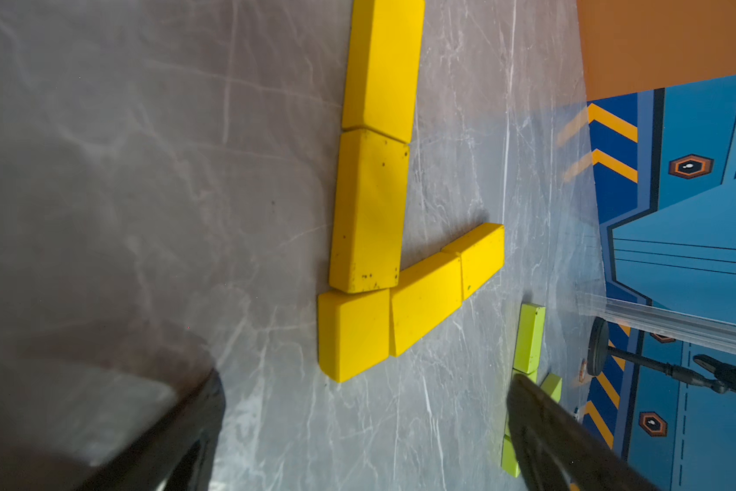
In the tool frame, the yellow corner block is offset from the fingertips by 0.01 meters left, 0.00 meters up and 0.02 meters forward.
